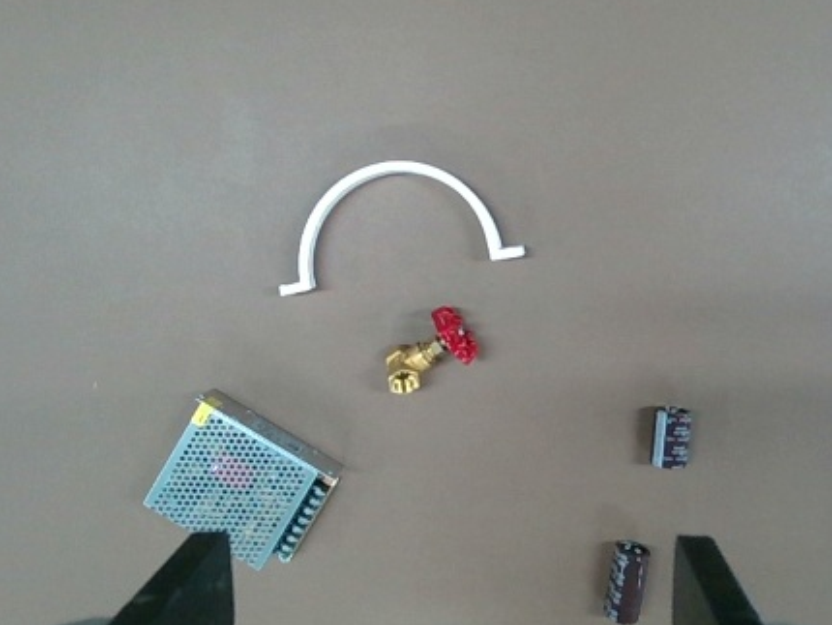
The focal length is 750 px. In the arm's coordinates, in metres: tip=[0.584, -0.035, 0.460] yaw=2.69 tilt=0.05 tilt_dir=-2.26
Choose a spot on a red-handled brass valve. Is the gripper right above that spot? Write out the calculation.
Red-handled brass valve: at (409, 362)
Going straight down, the gripper lands at: (482, 345)
Gap right in the image: about -0.058 m
Gap up in the image: about -0.008 m
Image right, in the arm's axes = (cos(yaw), sin(yaw)) = (cos(2.69), sin(2.69)) = (-0.900, 0.436)
Image up, in the arm's axes = (-sin(yaw), cos(yaw)) = (-0.436, -0.900)
Move = gap right * image right + gap up * image up = -0.058 * (-0.900, 0.436) + (-0.008) * (-0.436, -0.900) = (0.056, -0.018) m
Target = tip + move = (0.584, -0.035) + (0.056, -0.018) = (0.640, -0.053) m
Length of the move = sqrt(0.056^2 + (-0.018)^2) = 0.059 m
Lined up (within 0.02 m)? 0.059 >= 0.02, so no
